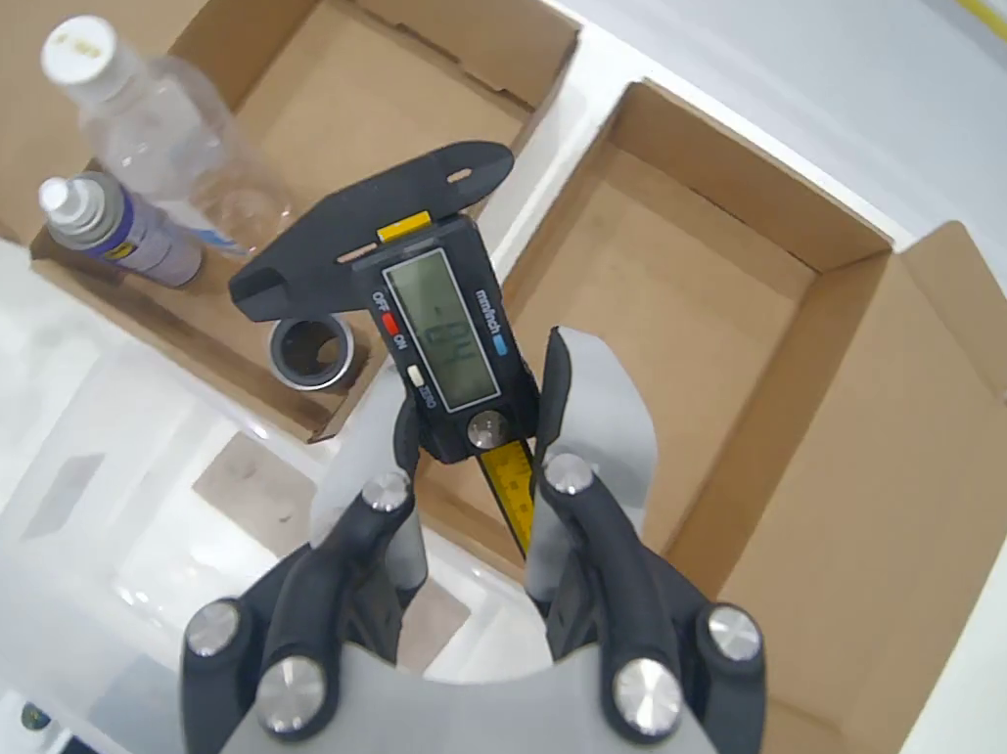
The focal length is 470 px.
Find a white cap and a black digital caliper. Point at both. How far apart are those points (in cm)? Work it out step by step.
White cap: at (86, 60), depth ≈ 16.2 cm
Black digital caliper: at (390, 246), depth ≈ 10.5 cm
Gap in the image plane ≈ 15.6 cm
Depth gap = 16.2 - 10.5 = 5.7 cm
Total distance = √(gap in the image plane² + depth gap²) = √(15.6² + 5.7²) = 16.6 cm
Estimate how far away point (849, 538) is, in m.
0.311
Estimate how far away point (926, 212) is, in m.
1.250
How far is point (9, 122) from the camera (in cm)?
29.7
